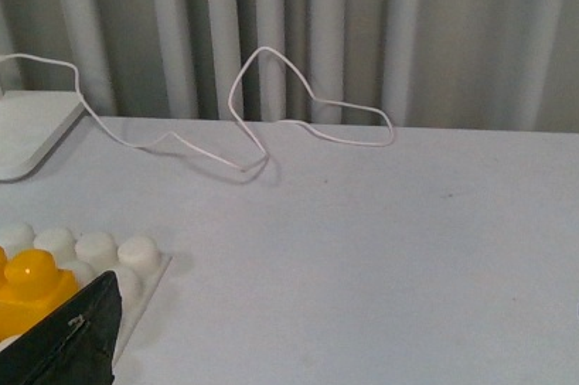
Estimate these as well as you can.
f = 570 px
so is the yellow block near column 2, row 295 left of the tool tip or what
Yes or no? yes
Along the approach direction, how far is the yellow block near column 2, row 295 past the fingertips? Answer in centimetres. around 15.6 centimetres
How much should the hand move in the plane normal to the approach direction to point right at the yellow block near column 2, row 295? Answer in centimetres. left: 17.1 centimetres / down: 15.2 centimetres
